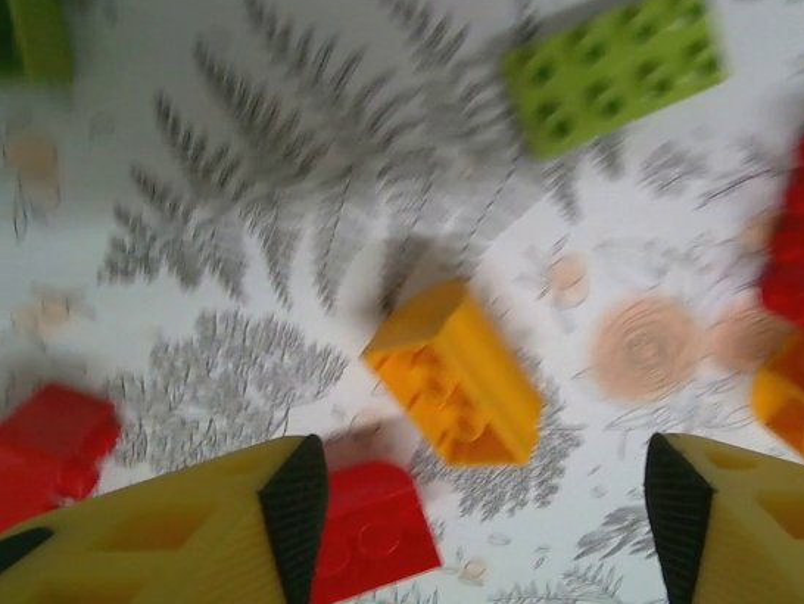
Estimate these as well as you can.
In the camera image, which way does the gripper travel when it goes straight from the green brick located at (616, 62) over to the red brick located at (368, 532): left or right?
Left.
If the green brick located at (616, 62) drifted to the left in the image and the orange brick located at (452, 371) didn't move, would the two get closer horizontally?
Yes.
